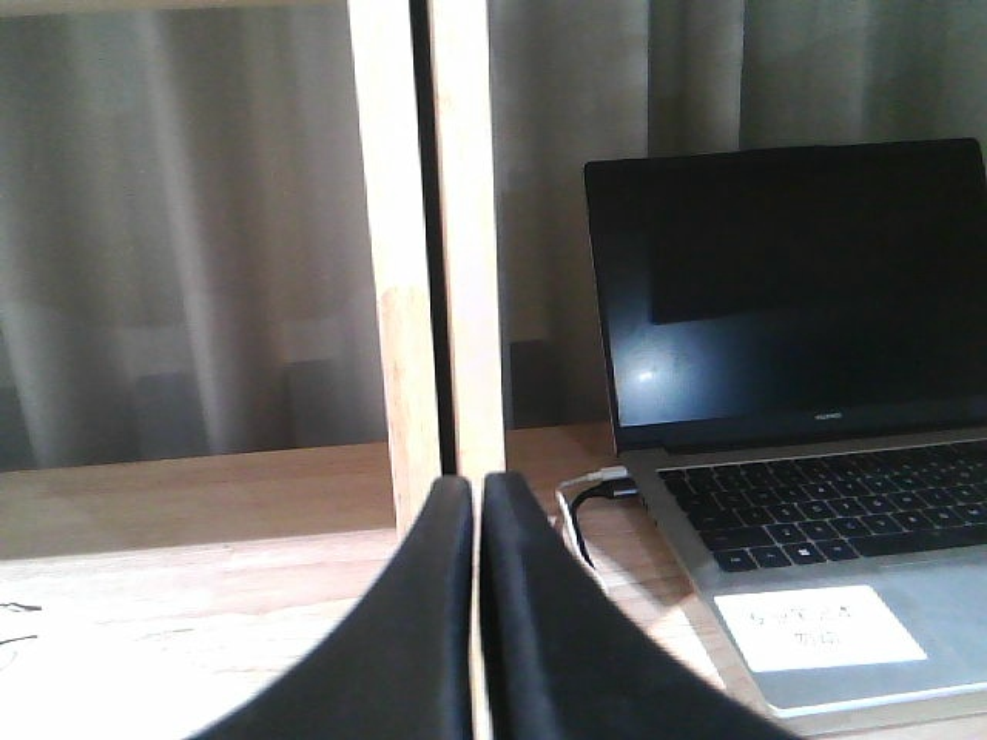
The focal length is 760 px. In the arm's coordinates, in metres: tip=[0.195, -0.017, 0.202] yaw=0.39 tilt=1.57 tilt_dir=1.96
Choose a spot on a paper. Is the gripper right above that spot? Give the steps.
Paper: pixel (810, 628)
Going straight down, the gripper lands at: (476, 526)
Offset right in the image ≈ 0.150 m
Offset up in the image ≈ 0.179 m, after correcting for the viewing angle (in raw pixels, the point is below the landing spot)
Image right, in the arm's axes = (cos(yaw), sin(yaw)) = (cos(0.39), sin(0.39)) = (0.925, 0.380)
Image up, in the arm's axes = (-sin(yaw), cos(yaw)) = (-0.380, 0.925)
Move = offset right × image right + offset up × image up = 0.150 × (0.925, 0.380) + 0.179 × (-0.380, 0.925) = (0.071, 0.223) m
Target = tip + move = (0.195, -0.017) + (0.071, 0.223) = (0.266, 0.206) m
Length of the move = √(0.071² + 0.223²) = 0.234 m
Lined up (within 0.02 m)? 0.234 ≥ 0.02, so no
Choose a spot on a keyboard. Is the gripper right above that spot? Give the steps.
Keyboard: pixel (916, 500)
Going straight down, the gripper lands at: (476, 526)
Offset right in the image ≈ 0.254 m
Offset up in the image ≈ 0.276 m
Image right, in the arm's axes = (cos(yaw), sin(yaw)) = (cos(0.39), sin(0.39)) = (0.925, 0.380)
Image up, in the arm's axes = (-sin(yaw), cos(yaw)) = (-0.380, 0.925)
Move = offset right × image right + offset up × image up = 0.254 × (0.925, 0.380) + 0.276 × (-0.380, 0.925) = (0.130, 0.352) m
Target = tip + move = (0.195, -0.017) + (0.130, 0.352) = (0.325, 0.335) m
Length of the move = √(0.130² + 0.352²) = 0.375 m
Lined up (within 0.02 m)? 0.375 ≥ 0.02, so no
